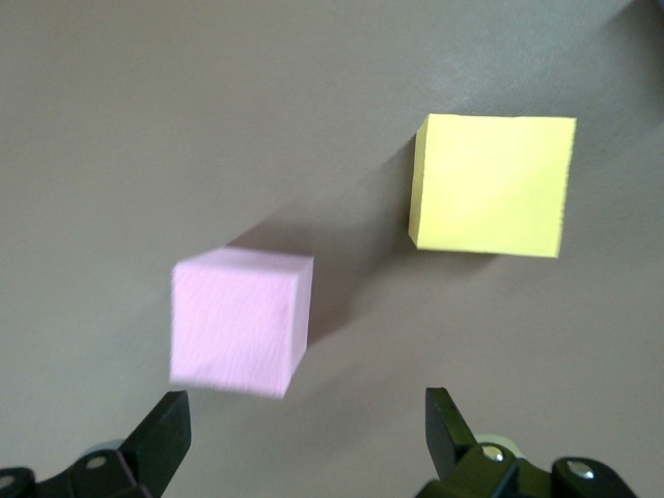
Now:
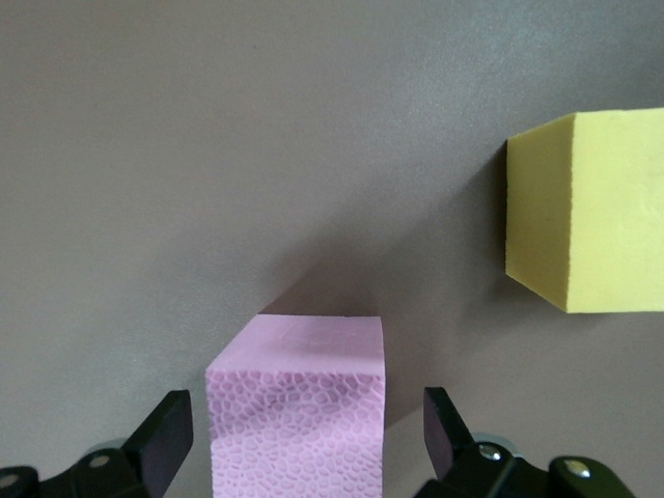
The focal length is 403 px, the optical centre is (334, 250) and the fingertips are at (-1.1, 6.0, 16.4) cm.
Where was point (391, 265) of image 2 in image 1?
[327, 216]
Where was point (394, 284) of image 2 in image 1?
[327, 232]
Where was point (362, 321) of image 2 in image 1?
[299, 257]
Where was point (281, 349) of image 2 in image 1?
[232, 262]
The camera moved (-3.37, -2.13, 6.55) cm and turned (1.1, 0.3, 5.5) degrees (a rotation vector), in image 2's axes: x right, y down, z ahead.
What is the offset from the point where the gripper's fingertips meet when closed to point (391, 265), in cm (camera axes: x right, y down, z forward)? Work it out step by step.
In image 1: (327, 216)
Lens distortion: small
Corrected for the turn = (327, 216) rotated by (-1.1, -0.3, -5.5) degrees = (322, 225)
Parallax in x = 322 - 391 = -69 px
Pixels from centre = 322 - 334 = -12 px
Depth = (focal length * move right - pixels from centre * move ahead) / parallax = (403 * (-3.37) - (-12) * 6.55) / (-69) = (-1358.11 - (-78.6)) / (-69) = -1279.51 / (-69) = 18.5 cm
Right of the camera = (x - centre x) * depth / focal length = (391 - 334) * 18.5 / 403 = 2.6 cm
Down from the camera = (y - centre y) * depth / focal length = (265 - 250) * 18.5 / 403 = 0.7 cm
From the fingertips = (right, down, depth) - fingertips = (2.6, 0.7, 18.5) - (-1.1, 6.0, 16.4) = (3.7, -5.3, 2.1) cm
Would the fingertips close on that exact spot? no
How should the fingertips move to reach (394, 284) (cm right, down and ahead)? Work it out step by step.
In image 1: (327, 232)
Lens distortion: small
Corrected for the turn = (327, 232) rotated by (-1.1, -0.3, -5.5) degrees = (324, 241)
Parallax in x = 324 - 394 = -70 px
Pixels from centre = 324 - 334 = -10 px
Depth = (focal length * move right - pixels from centre * move ahead) / parallax = (403 * (-3.37) - (-10) * 6.55) / (-70) = (-1358.11 - (-65.5)) / (-70) = -1292.61 / (-70) = 18.5 cm
Right of the camera = (x - centre x) * depth / focal length = (394 - 334) * 18.5 / 403 = 2.8 cm
Down from the camera = (y - centre y) * depth / focal length = (284 - 250) * 18.5 / 403 = 1.6 cm
From the fingertips = (right, down, depth) - fingertips = (2.8, 1.6, 18.5) - (-1.1, 6.0, 16.4) = (3.9, -4.4, 2.1) cm
Would the fingertips close on that exact spot? no
